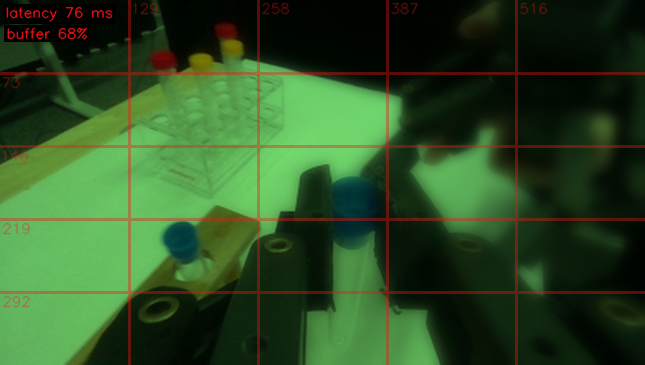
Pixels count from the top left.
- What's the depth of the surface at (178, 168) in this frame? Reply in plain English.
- From where the picture was taken, the surface at (178, 168) is about 37.3 centimetres away.
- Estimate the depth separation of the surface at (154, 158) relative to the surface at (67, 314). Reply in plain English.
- From the viewpoint, the surface at (154, 158) is farther than the surface at (67, 314) by approximately 14.1 centimetres.
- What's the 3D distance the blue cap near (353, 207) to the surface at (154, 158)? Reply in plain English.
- The 3D distance between the blue cap near (353, 207) and the surface at (154, 158) comes to 36.8 centimetres.
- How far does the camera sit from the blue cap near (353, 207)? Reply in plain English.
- As far as I can tell, the blue cap near (353, 207) is 8.8 centimetres from the camera.
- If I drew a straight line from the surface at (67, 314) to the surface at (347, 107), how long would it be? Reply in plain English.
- In the real scene, the surface at (67, 314) and the surface at (347, 107) are separated by 40.9 centimetres, point to point.
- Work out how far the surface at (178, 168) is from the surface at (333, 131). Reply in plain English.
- The vector from the surface at (178, 168) to the surface at (333, 131) has a length of 20.4 centimetres.
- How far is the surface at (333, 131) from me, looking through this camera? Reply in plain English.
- In this image, the depth of the surface at (333, 131) is roughly 45.6 centimetres.
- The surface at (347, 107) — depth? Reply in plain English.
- The camera sees the surface at (347, 107) at a depth of 50.8 centimetres.
